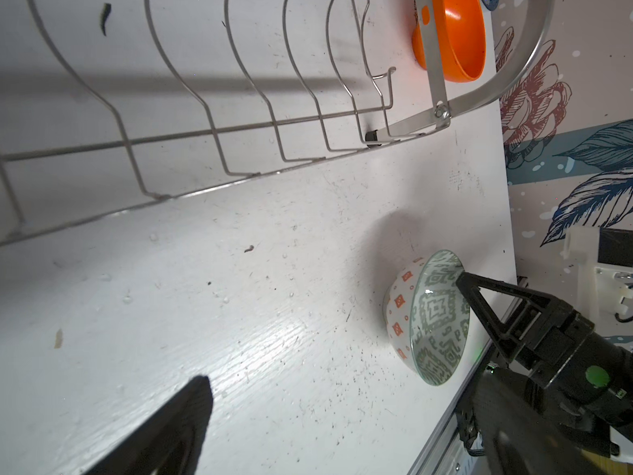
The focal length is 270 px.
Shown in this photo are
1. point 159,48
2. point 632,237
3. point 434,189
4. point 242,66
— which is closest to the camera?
point 159,48

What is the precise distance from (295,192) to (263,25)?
0.112 metres

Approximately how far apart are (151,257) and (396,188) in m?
0.236

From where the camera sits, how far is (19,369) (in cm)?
13.3

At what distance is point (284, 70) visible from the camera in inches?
8.13

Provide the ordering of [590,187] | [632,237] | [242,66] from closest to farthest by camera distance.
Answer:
[242,66], [632,237], [590,187]

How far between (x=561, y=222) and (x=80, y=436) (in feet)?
2.509

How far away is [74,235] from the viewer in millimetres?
142

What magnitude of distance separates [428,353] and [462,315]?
55 millimetres

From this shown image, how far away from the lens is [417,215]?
325mm

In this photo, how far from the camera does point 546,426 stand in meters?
0.065

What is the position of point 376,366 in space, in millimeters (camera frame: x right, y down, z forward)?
(63, 123, 279)

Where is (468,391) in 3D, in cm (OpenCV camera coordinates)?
(23.4, 21.9, 40.2)

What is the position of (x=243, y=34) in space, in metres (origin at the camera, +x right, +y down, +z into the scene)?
(-0.048, -0.128, 0.187)

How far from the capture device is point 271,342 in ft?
0.677

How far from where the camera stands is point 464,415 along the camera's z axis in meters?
0.387

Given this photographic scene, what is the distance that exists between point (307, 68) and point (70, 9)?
13.8 centimetres

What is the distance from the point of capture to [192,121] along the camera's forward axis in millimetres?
170

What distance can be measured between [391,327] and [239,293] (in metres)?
0.136

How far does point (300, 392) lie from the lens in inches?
8.76

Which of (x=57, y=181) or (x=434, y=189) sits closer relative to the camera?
(x=57, y=181)

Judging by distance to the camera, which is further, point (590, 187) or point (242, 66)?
point (590, 187)

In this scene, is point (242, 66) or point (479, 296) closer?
point (242, 66)
